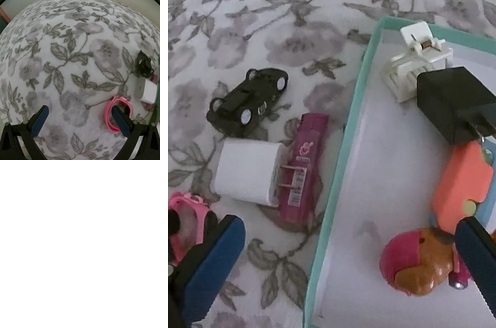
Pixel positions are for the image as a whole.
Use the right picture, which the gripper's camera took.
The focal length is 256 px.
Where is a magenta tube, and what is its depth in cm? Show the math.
Location: (304, 165)
Opposite edges: (292, 224), (309, 112)
Span in pixels = √((309 - 292)² + (224 - 112)²) = 113 px
Real span ≈ 8.1 cm
Depth = focal length × real span / span in pixels = 256 × 8.1 / 113 = 18.4 cm
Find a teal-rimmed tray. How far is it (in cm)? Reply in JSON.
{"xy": [339, 165], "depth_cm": 15.1}
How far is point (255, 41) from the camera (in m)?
0.23
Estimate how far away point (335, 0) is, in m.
0.24
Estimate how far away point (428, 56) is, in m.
0.15
